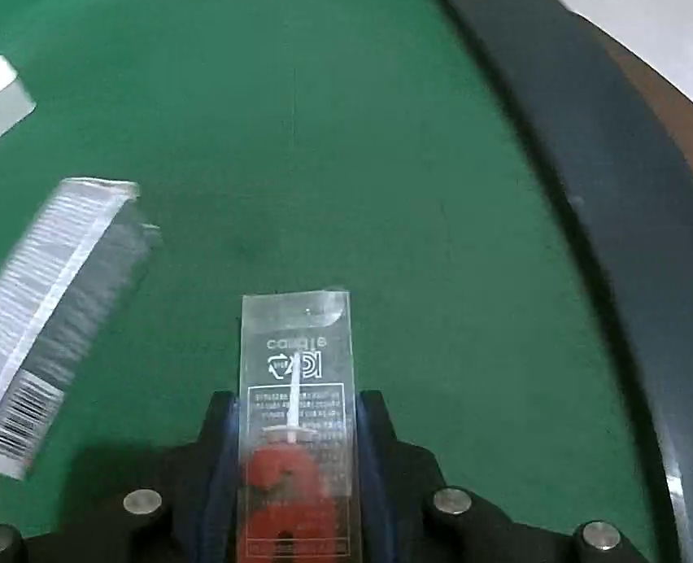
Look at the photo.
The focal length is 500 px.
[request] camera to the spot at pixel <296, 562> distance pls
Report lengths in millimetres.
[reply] ~92 mm
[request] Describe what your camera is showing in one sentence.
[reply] My black gripper is holding a clear package with a red item inside over a green table with a dark raised rim, and another package with a barcode lies to the left.
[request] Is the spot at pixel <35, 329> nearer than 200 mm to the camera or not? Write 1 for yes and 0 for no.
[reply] 1
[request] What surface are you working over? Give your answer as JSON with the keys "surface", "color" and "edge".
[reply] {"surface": "felt-like table top", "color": "green", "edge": "dark, curved rim"}
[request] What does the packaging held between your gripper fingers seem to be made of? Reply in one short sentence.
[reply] It seems to be made of clear plastic.
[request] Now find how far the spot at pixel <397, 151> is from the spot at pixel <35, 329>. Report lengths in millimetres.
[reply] ~128 mm
